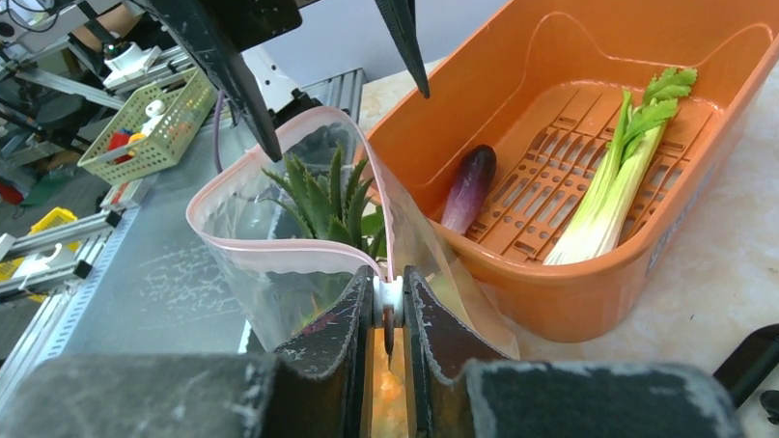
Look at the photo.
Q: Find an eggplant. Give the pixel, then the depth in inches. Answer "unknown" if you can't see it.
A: (468, 187), 19.1 inches
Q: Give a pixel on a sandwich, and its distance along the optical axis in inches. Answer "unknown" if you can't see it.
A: unknown
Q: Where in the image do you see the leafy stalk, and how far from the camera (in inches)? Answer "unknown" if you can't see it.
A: (611, 195), 16.1 inches
